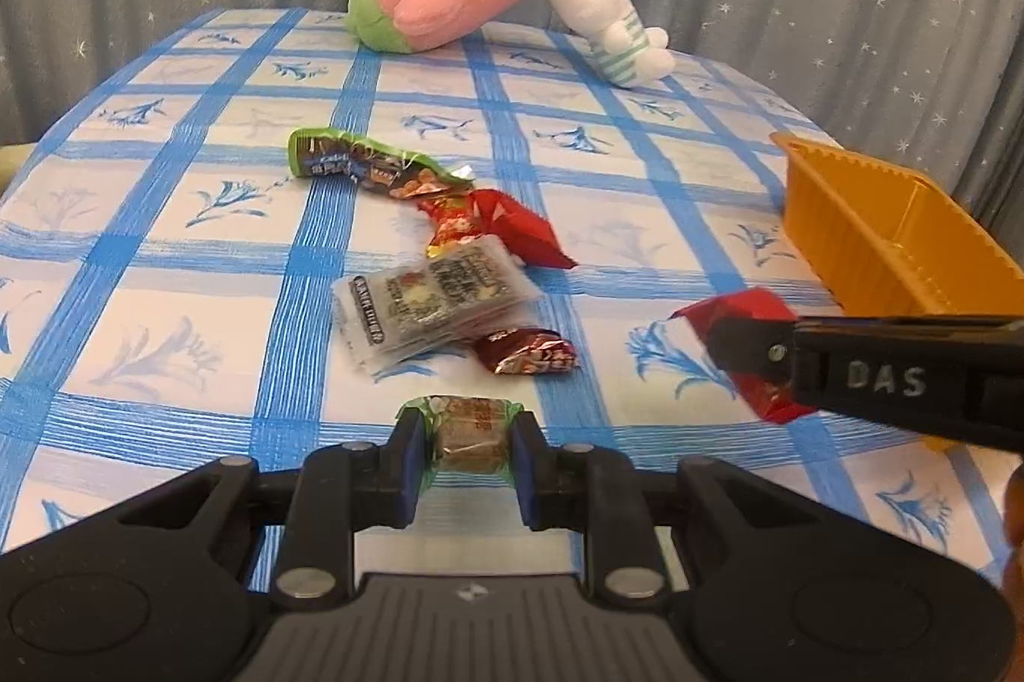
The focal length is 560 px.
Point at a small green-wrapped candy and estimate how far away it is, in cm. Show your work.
Location: (469, 428)
Edge pixels: (460, 474), (463, 396)
Span in pixels = √((463 - 460)² + (474 - 396)²) = 78 px
Real span ≈ 2.1 cm
Depth = focal length · real span / span in pixels = 560 · 2.1 / 78 = 15.1 cm
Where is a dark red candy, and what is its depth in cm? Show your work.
Location: (531, 353)
Edge pixels: (472, 351), (575, 351)
Span in pixels = 575 - 472 = 103 px
Real span ≈ 4.3 cm
Depth = focal length · real span / span in pixels = 560 · 4.3 / 103 = 23.4 cm
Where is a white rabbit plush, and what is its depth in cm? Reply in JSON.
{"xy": [606, 15], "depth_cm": 48.7}
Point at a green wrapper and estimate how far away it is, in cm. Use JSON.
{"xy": [351, 165], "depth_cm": 31.4}
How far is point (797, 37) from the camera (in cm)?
76.9
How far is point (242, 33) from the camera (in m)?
0.55
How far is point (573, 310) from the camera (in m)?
0.27
